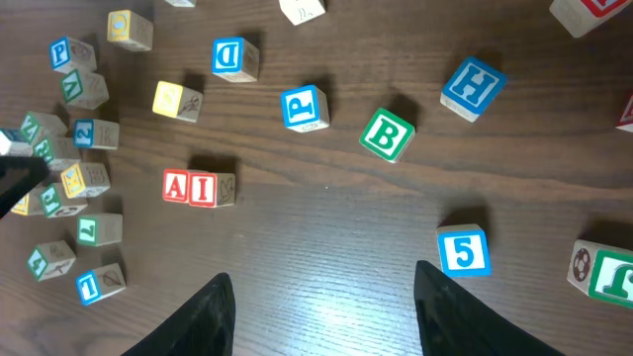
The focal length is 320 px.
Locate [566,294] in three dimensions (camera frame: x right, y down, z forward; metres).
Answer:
(0.176, 0.082, 0.221)

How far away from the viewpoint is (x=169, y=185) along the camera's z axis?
297mm

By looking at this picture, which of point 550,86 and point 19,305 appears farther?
point 19,305

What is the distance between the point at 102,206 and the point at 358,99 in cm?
31.3

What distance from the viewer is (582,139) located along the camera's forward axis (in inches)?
8.58

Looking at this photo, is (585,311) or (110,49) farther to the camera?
(110,49)

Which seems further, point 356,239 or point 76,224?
point 76,224

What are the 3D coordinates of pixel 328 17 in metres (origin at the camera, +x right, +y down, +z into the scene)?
(0.014, -0.138, 0.278)

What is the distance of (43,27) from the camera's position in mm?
403

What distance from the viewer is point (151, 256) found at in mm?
343

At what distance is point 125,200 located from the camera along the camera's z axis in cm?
35.5

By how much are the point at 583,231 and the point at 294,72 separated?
0.823 feet

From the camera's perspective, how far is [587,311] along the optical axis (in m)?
0.217

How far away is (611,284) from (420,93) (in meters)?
0.171

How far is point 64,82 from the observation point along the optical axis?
34.5cm

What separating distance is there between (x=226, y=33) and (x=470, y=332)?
1.066 ft

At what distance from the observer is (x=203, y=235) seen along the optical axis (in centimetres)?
32.0

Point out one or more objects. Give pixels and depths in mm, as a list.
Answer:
- cube (177, 186): 294 mm
